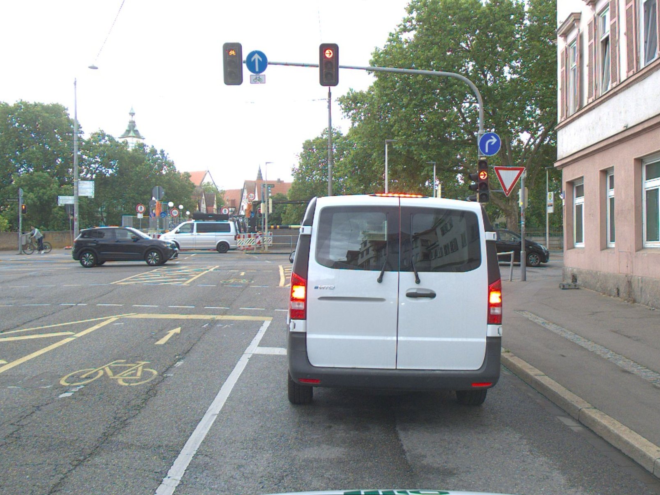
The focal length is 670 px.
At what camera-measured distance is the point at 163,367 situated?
783 cm

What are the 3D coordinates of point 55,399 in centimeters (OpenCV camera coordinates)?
(-257, 135, 637)

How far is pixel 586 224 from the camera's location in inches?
671

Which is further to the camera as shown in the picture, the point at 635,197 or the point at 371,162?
the point at 371,162

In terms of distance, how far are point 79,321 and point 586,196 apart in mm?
12423

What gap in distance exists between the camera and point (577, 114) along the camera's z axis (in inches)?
683

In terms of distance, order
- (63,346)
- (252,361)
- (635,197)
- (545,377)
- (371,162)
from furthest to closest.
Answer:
(371,162), (635,197), (63,346), (252,361), (545,377)

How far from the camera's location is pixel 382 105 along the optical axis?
139 ft

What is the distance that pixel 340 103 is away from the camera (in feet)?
149

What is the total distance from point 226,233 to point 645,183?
30.6 m

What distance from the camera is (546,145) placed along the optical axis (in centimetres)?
4796

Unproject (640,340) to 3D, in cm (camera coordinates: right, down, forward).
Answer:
(454, 130, 954)

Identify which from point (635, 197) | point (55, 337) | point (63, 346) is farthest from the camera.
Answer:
point (635, 197)

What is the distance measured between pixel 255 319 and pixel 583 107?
1064 centimetres

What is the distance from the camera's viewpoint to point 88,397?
6439 millimetres

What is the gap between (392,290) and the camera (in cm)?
540

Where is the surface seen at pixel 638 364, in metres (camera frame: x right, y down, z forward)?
(3.78, 1.36, 8.00)

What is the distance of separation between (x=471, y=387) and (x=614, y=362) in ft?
11.5

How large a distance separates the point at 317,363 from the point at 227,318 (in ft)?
21.8

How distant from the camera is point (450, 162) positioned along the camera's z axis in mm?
49336

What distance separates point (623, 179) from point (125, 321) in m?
10.8

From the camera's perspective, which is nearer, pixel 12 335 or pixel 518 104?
pixel 12 335

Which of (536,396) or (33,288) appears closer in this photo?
(536,396)
